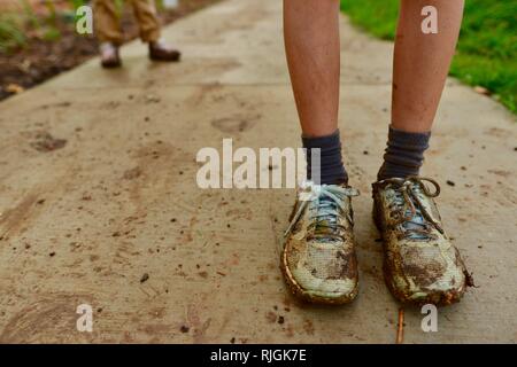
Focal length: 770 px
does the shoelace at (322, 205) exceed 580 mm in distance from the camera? yep
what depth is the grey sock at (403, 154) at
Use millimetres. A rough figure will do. 972 mm
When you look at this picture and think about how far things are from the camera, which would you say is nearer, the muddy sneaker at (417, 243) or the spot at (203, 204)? the muddy sneaker at (417, 243)
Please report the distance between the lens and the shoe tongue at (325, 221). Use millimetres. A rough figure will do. 945 mm
